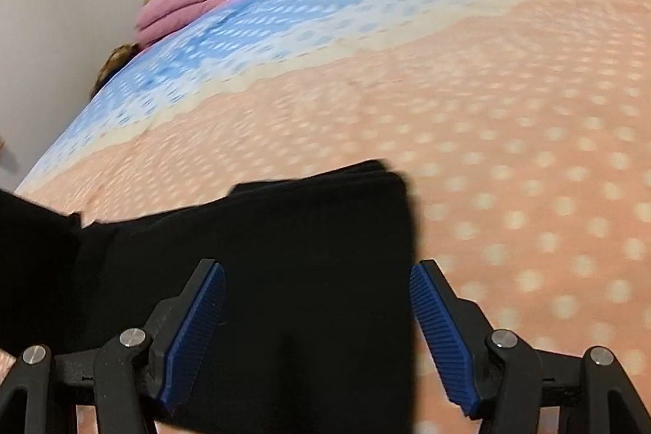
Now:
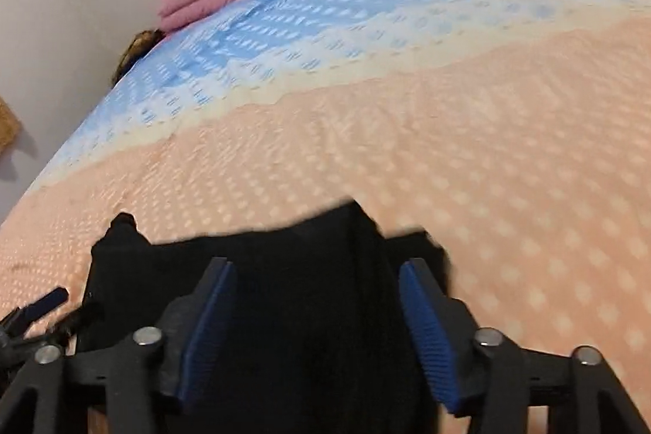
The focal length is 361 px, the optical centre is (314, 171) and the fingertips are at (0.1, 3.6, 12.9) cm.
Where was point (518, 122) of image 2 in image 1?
[482, 73]
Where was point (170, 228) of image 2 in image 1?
[139, 207]
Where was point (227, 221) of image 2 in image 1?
[194, 191]
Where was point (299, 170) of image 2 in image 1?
[266, 138]
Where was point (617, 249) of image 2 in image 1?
[592, 179]
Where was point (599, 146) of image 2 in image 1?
[565, 81]
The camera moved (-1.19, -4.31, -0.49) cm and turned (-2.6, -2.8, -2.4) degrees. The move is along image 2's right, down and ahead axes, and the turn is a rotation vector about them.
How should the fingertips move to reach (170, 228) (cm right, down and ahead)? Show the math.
In image 1: (139, 207)
Lens distortion: noticeable, but triangulation still works here
With the camera's turn undone = (139, 207) rotated by (2.6, 2.8, 2.4) degrees = (160, 183)
Shift in y = 183 − 228 = -45 px
Pixels from centre = 183 − 171 = 12 px
Depth = (focal length × move down − pixels from centre × move ahead) / shift = (361 × (-4.31) − 12 × (-0.49)) / (-45) = (-1555.91 − (-5.88)) / (-45) = -1550.03 / (-45) = 34.4 cm
Right of the camera ≈ -14.7 cm
Down from the camera ≈ 5.8 cm
From the fingertips = (right, down, depth) − fingertips = (-14.7, 5.8, 34.4) − (0.1, 3.6, 12.9) = (-14.8, 2.2, 21.5) cm
Between the fingers? no
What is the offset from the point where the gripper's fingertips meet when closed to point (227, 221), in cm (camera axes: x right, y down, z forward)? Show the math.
In image 1: (194, 191)
Lens distortion: small
With the camera's turn undone = (194, 191) rotated by (2.6, 2.8, 2.4) degrees = (213, 170)
Shift in y = 170 − 221 = -51 px
Pixels from centre = 170 − 171 = -1 px
Depth = (focal length × move down − pixels from centre × move ahead) / shift = (361 × (-4.31) − (-1) × (-0.49)) / (-51) = (-1555.91 − 0.49) / (-51) = -1556.4 / (-51) = 30.5 cm
Right of the camera ≈ -7.6 cm
Down from the camera ≈ 4.3 cm
From the fingertips = (right, down, depth) − fingertips = (-7.6, 4.3, 30.5) − (0.1, 3.6, 12.9) = (-7.7, 0.7, 17.6) cm
Between the fingers? no
